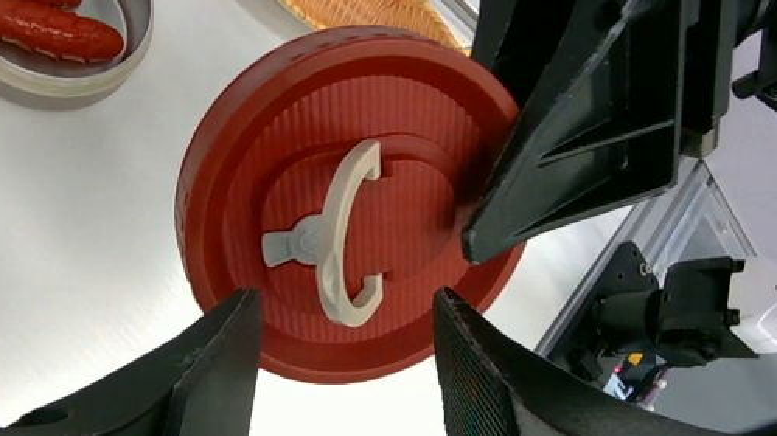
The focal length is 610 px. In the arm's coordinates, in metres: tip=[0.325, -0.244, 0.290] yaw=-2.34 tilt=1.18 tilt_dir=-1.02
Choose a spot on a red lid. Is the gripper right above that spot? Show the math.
Red lid: pixel (334, 90)
Where the gripper would land: (120, 343)
Error right in the picture: about 0.002 m
Error up in the picture: about 0.060 m
Picture right, in the arm's axes = (cos(yaw), sin(yaw)) = (cos(-2.34), sin(-2.34)) = (-0.696, -0.718)
Picture up, in the arm's axes = (-sin(yaw), cos(yaw)) = (0.718, -0.696)
Move = error right * picture right + error up * picture up = 0.002 * (-0.696, -0.718) + 0.060 * (0.718, -0.696) = (0.042, -0.043) m
New position = tip + move = (0.325, -0.244) + (0.042, -0.043) = (0.367, -0.287) m
Length of the move = sqrt(0.042^2 + (-0.043)^2) = 0.060 m
Lined up (within 0.02 m)? 0.060 >= 0.02, so no
